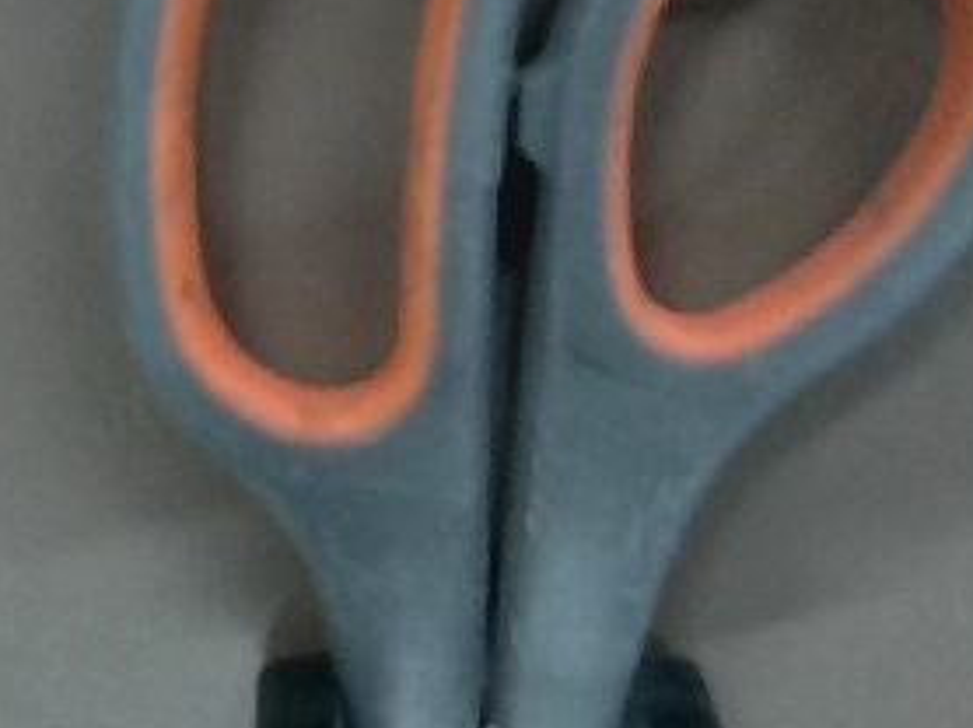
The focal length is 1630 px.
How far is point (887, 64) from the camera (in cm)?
14.5
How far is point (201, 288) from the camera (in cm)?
14.3
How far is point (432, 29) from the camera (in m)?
0.138
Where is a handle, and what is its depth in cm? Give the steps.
Pixel: (369, 467)
Edge pixels: (118, 195), (490, 232)
Span in pixels = √((490 − 118)² + (232 − 195)²) = 374 px
Real span ≈ 3.3 cm
Depth = focal length × real span / span in pixels = 1630 × 3.3 / 374 = 14.4 cm
